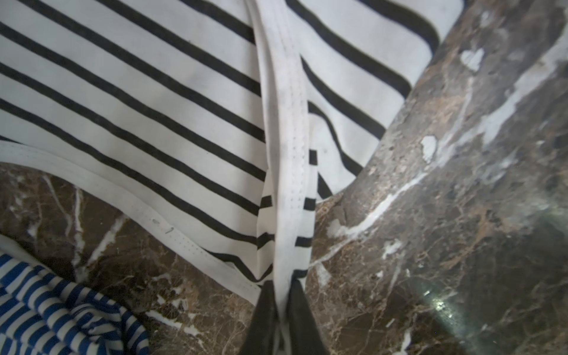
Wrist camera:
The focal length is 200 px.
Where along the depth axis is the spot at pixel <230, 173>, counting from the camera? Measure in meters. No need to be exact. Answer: It's about 0.11 meters away.
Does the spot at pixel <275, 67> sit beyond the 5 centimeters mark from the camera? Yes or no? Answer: yes
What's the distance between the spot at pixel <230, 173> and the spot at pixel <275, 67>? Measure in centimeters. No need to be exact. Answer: Just about 5 centimeters.
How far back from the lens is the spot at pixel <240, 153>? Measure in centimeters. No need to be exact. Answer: It's roughly 10 centimeters from the lens.
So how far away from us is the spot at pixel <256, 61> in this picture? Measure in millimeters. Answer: Estimated at 93 millimeters.
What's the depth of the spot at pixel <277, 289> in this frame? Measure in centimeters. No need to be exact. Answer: Around 8 centimeters.
